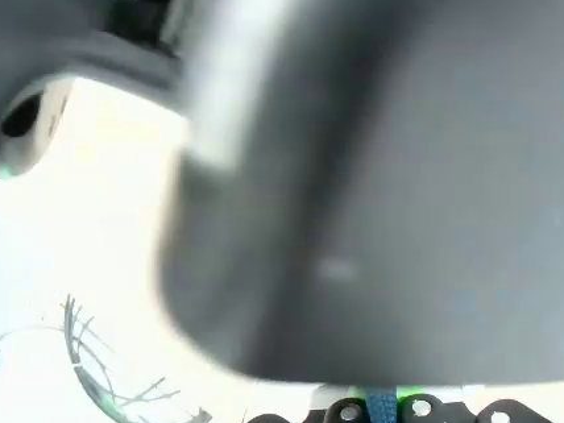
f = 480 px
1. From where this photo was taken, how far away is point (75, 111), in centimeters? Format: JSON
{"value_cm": 40.4}
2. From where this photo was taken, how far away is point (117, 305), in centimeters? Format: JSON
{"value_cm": 39.8}
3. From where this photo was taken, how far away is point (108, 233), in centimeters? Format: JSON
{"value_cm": 40.0}
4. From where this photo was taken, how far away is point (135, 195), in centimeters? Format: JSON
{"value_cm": 39.0}
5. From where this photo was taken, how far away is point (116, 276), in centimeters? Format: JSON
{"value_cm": 39.9}
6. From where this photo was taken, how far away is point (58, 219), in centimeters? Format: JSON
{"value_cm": 41.3}
